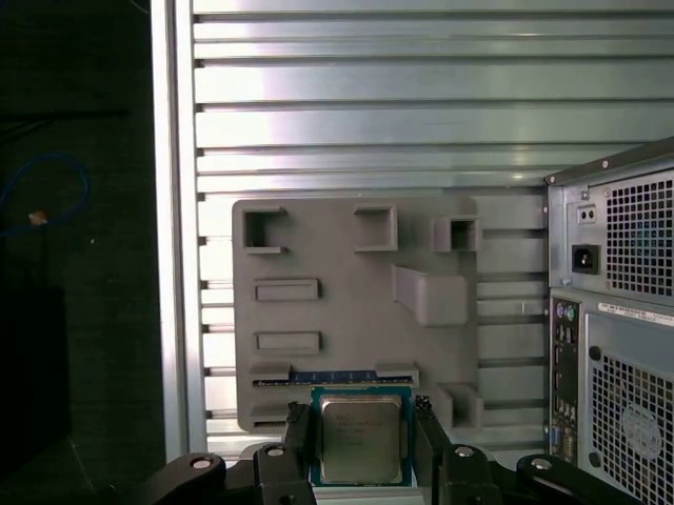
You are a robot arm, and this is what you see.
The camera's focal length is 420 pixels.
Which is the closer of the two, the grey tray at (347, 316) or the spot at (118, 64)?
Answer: grey tray at (347, 316)
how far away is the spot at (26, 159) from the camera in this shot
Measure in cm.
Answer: 118.6
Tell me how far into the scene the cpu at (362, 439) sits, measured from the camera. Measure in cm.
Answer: 14.9
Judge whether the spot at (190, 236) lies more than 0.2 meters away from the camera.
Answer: yep
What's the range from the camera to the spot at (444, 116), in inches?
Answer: 14.9
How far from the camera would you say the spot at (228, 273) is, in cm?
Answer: 37.7
